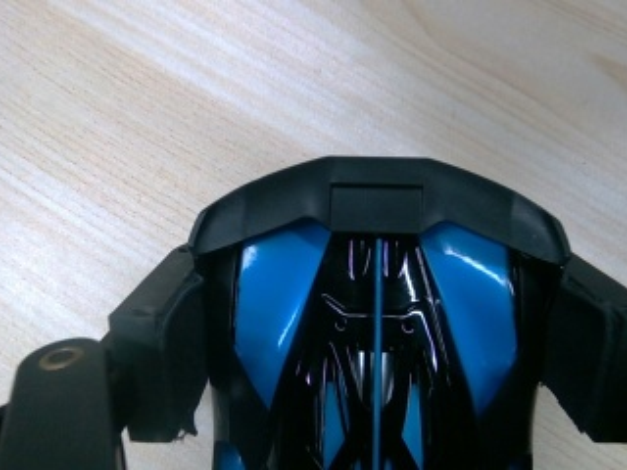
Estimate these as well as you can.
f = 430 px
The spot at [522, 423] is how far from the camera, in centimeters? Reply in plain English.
Along the camera's viewing axis, the spot at [522, 423] is 7.4 centimeters out.
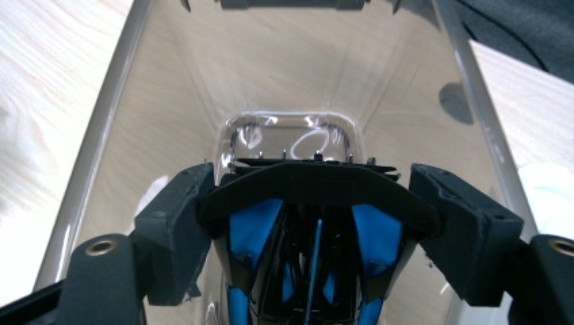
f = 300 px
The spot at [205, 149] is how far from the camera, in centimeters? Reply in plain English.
Along the camera's viewing axis, the spot at [205, 149] is 25.9 centimeters out.
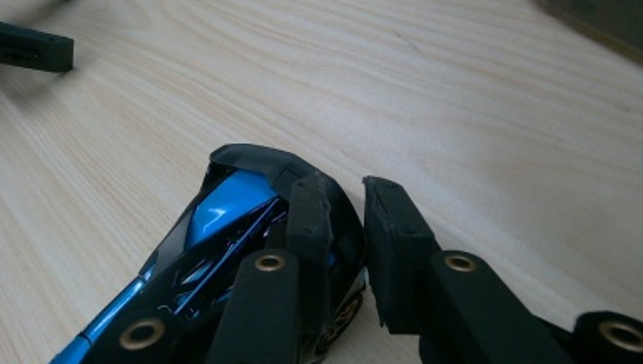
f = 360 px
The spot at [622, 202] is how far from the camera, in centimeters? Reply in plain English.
Along the camera's viewing axis, the spot at [622, 202] is 12.3 centimeters out.
